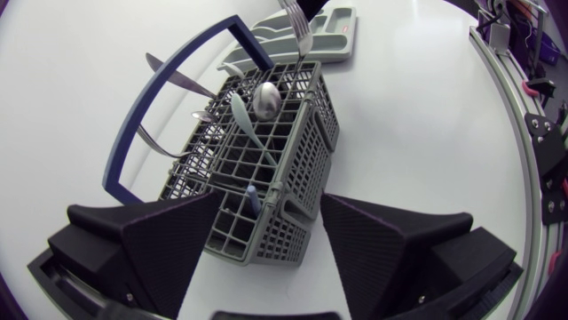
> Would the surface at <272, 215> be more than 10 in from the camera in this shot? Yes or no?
No
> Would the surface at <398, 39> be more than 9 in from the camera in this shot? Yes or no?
Yes
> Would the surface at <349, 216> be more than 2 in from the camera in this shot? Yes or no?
Yes
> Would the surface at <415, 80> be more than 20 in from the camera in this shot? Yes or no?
No
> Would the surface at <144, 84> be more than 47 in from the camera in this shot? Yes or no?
No
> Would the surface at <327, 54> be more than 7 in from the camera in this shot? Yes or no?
Yes
